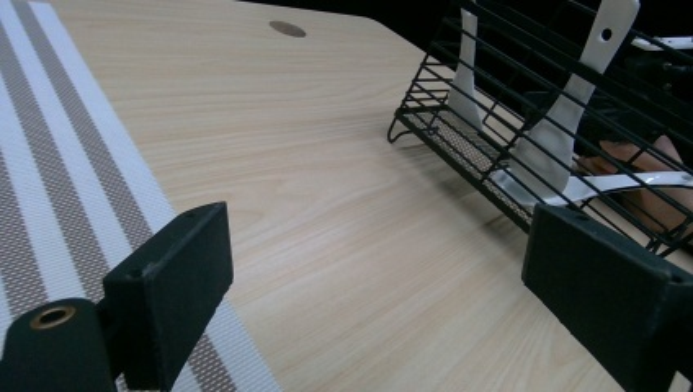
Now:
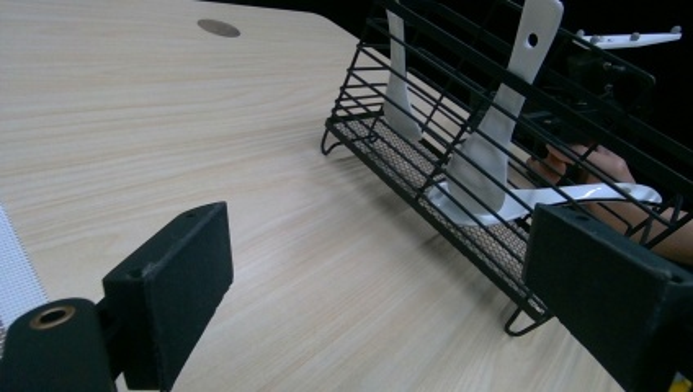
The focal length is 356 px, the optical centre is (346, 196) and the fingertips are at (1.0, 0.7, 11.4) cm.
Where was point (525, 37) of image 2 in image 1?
[599, 32]
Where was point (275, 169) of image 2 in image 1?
[350, 151]
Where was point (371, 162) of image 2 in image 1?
[439, 148]
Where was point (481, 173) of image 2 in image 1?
[548, 157]
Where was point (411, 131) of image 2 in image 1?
[477, 121]
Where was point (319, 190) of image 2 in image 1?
[389, 172]
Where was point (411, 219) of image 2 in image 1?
[471, 203]
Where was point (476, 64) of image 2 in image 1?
[547, 57]
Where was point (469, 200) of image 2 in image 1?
[535, 181]
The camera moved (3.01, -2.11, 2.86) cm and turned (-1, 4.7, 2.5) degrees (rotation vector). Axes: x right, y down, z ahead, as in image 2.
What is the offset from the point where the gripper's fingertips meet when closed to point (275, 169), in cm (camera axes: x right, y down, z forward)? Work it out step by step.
Same point in image 1: (350, 151)
Lens distortion: small
Without the rotation = (350, 151) rotated by (1, -4.7, -2.5) degrees = (319, 145)
Disparity in x = 319 - 275 = 44 px
Pixels from centre = 319 - 346 = -27 px
Depth = (focal length · move right - pixels from centre · move ahead) / disparity = (356 · 3.01 - (-27) · 2.86) / 44 = (1071.56 - (-77.22)) / 44 = 1148.78 / 44 = 26.1 cm
Right of the camera = (x - centre x) · depth / focal length = (275 - 346) · 26.1 / 356 = -5.2 cm
Down from the camera = (y - centre y) · depth / focal length = (169 - 196) · 26.1 / 356 = -2.0 cm
From the fingertips = (right, down, depth) - fingertips = (-5.2, -2.0, 26.1) - (1.0, 0.7, 11.4) = (-6.2, -2.7, 14.7) cm
Is that point where the fingertips would close? no
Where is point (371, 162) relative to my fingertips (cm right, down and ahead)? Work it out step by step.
Same point in image 1: (439, 148)
Lens distortion: small
Without the rotation = (439, 148) rotated by (1, -4.7, -2.5) degrees = (406, 139)
Disparity in x = 406 - 371 = 35 px
Pixels from centre = 406 - 346 = 60 px
Depth = (focal length · move right - pixels from centre · move ahead) / disparity = (356 · 3.01 - 60 · 2.86) / 35 = (1071.56 - 171.6) / 35 = 899.96 / 35 = 25.7 cm
Right of the camera = (x - centre x) · depth / focal length = (371 - 346) · 25.7 / 356 = 1.8 cm
Down from the camera = (y - centre y) · depth / focal length = (162 - 196) · 25.7 / 356 = -2.5 cm
From the fingertips = (right, down, depth) - fingertips = (1.8, -2.5, 25.7) - (1.0, 0.7, 11.4) = (0.8, -3.2, 14.3) cm
Is that point where the fingertips would close? no
